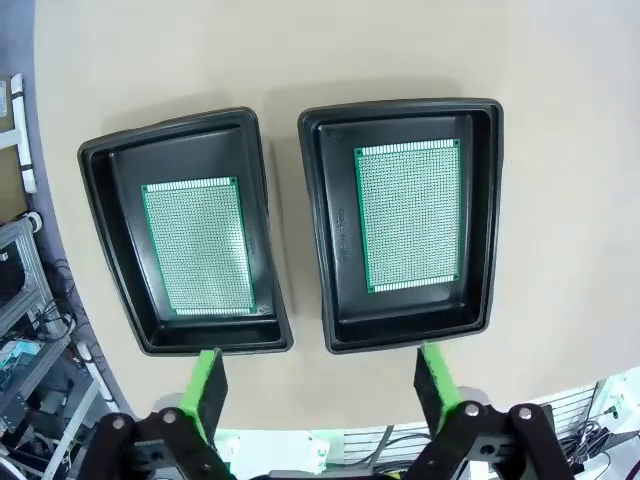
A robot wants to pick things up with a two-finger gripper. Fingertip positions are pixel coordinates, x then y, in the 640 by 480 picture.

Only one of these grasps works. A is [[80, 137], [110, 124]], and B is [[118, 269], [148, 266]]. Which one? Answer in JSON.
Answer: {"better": "B", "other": "finger_hits_object"}

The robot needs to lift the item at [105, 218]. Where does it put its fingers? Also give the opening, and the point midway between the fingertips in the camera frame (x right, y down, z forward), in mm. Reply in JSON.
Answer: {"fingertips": [[238, 232], [302, 227]], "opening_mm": 48, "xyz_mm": [-37, -11, 268]}

